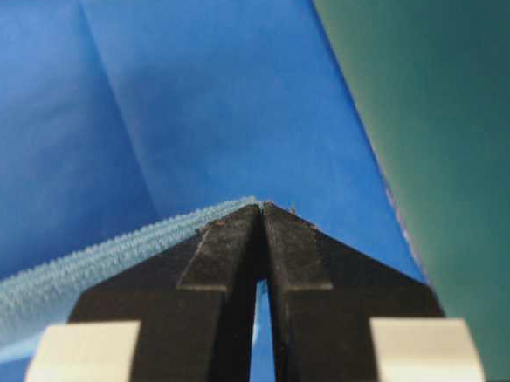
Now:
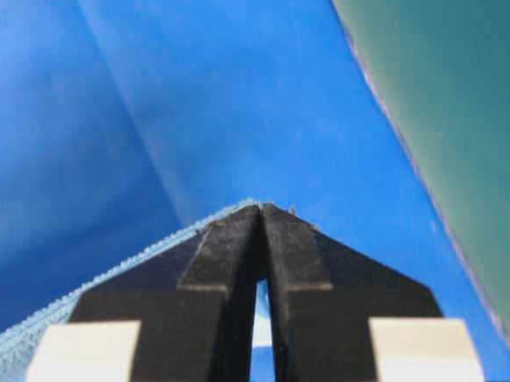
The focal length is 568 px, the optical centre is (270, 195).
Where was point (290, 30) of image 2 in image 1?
[333, 183]
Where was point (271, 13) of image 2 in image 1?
[315, 166]
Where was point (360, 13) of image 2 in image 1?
[400, 167]
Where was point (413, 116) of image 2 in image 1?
[448, 273]
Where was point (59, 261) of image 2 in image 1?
out of view
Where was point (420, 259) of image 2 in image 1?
out of view
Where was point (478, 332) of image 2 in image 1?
out of view
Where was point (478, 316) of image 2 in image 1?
out of view
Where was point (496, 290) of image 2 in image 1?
out of view
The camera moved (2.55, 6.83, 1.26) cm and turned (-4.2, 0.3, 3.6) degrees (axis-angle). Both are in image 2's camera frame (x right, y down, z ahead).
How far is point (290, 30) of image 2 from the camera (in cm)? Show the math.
In image 1: (333, 183)
Lens distortion: small
With the camera's turn undone = (333, 183) rotated by (4.2, -0.3, -3.6) degrees = (328, 137)
Shift in y = 137 - 30 = 107 px
Pixels from centre = 137 - 195 = -58 px
Depth = (focal length * move down - pixels from centre * move ahead) / shift = (568 * 6.83 - (-58) * 1.26) / 107 = (3879.44 - (-73.08)) / 107 = 3952.52 / 107 = 36.9 cm
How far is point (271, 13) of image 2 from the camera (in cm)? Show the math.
In image 1: (315, 166)
Lens distortion: small
With the camera's turn undone = (315, 166) rotated by (4.2, -0.3, -3.6) degrees = (309, 121)
Shift in y = 121 - 13 = 108 px
Pixels from centre = 121 - 195 = -74 px
Depth = (focal length * move down - pixels from centre * move ahead) / shift = (568 * 6.83 - (-74) * 1.26) / 108 = (3879.44 - (-93.24)) / 108 = 3972.68 / 108 = 36.8 cm
